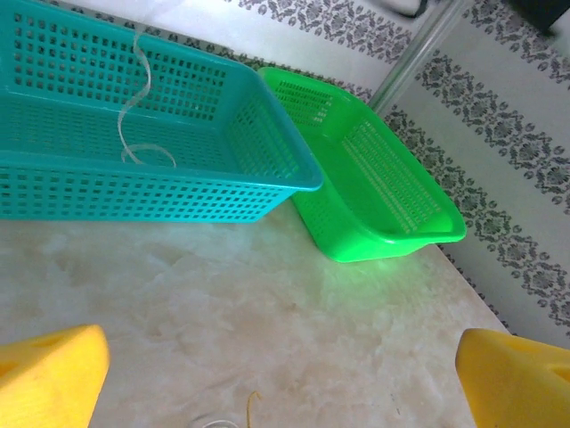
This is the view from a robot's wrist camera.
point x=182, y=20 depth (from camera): 0.477 meters
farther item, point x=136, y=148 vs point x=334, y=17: Point x=334, y=17
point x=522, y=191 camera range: 0.610 meters
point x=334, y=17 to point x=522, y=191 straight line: 0.445 meters
